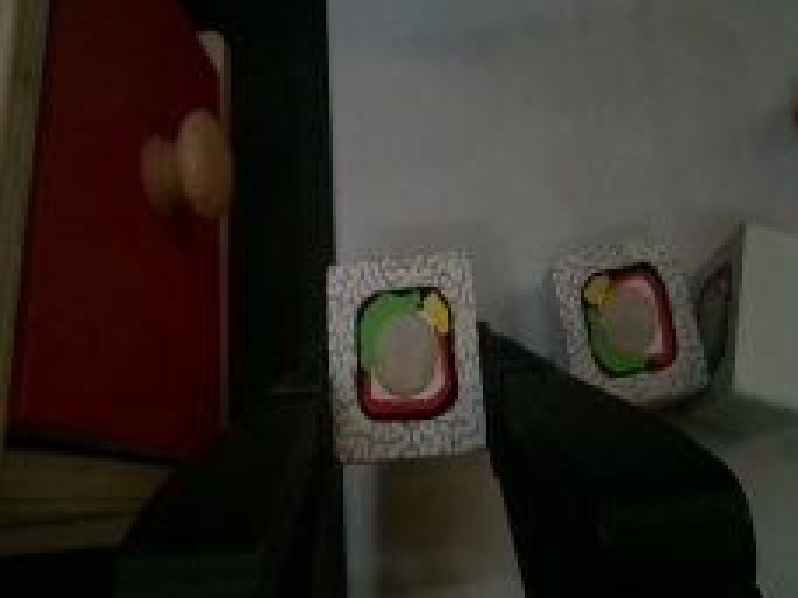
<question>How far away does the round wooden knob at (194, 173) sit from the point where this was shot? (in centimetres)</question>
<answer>14.3</answer>
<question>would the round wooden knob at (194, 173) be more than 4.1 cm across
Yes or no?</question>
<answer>no</answer>
